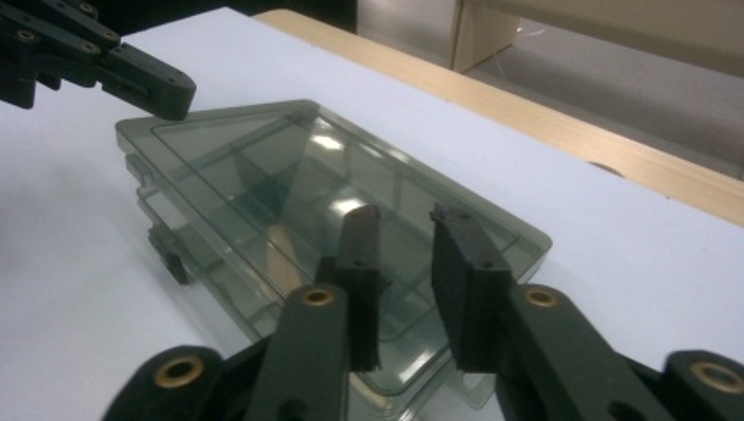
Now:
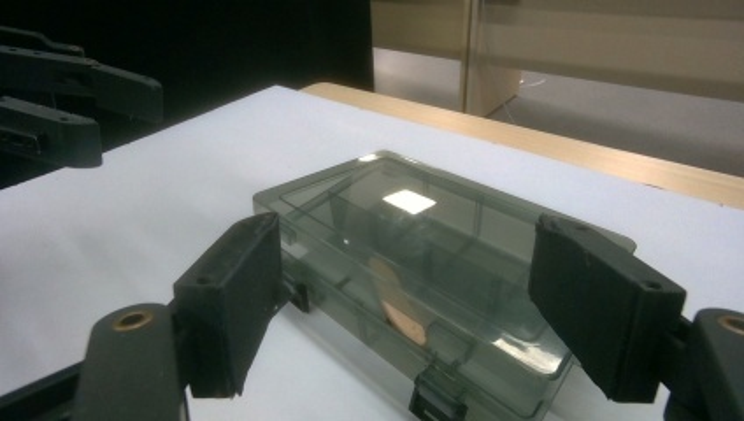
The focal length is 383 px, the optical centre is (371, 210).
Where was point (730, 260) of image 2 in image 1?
[657, 262]
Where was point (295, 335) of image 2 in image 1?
[167, 310]
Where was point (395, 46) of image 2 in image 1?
out of view
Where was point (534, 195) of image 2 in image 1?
[473, 167]
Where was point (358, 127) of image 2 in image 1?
[304, 67]
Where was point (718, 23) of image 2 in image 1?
out of view
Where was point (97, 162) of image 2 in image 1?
moved
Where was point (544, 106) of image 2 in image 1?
[538, 59]
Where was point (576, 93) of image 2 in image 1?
[572, 49]
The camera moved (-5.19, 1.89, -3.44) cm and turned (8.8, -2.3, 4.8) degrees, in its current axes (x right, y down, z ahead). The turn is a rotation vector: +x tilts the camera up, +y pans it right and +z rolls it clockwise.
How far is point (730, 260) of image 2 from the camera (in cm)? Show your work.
Same point in image 1: (657, 262)
Lens distortion: small
Without the rotation = (657, 262) rotated by (-8.8, 2.3, -4.8) degrees = (697, 300)
Parallax in y = 300 - 260 = 40 px
Pixels from centre = 300 - 210 = 90 px
Depth = (focal length · move down - pixels from centre · move ahead) / parallax = (383 · 1.89 - 90 · (-3.44)) / 40 = (723.87 - (-309.6)) / 40 = 1033.47 / 40 = 25.8 cm
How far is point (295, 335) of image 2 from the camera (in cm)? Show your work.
Same point in image 1: (167, 310)
Lens distortion: small
Without the rotation = (167, 310) rotated by (-8.8, 2.3, -4.8) degrees = (187, 390)
Parallax in x = 187 - 295 = -108 px
Pixels from centre = 187 - 371 = -184 px
Depth = (focal length · move right - pixels from centre · move ahead) / parallax = (383 · (-5.19) - (-184) · (-3.44)) / (-108) = (-1987.77 - 632.96) / (-108) = -2620.73 / (-108) = 24.3 cm
